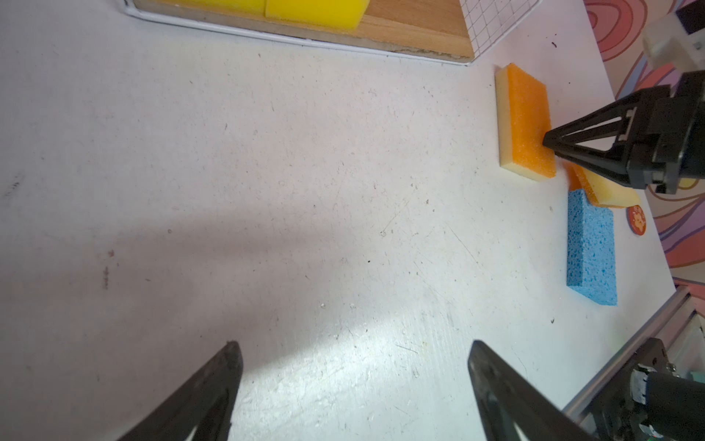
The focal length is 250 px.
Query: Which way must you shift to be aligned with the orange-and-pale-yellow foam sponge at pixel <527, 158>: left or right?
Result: right
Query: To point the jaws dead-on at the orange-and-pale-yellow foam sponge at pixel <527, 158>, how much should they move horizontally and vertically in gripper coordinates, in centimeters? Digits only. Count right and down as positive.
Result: (+19.2, -2.0)
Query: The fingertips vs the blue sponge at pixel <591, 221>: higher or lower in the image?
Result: lower
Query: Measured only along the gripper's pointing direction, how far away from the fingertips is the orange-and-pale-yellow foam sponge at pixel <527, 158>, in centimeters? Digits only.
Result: 20.3
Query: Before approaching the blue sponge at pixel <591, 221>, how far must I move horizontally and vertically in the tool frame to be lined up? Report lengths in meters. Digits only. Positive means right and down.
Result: (+0.300, +0.056)
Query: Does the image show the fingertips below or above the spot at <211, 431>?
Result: above
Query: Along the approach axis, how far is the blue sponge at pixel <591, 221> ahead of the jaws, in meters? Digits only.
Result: 0.209
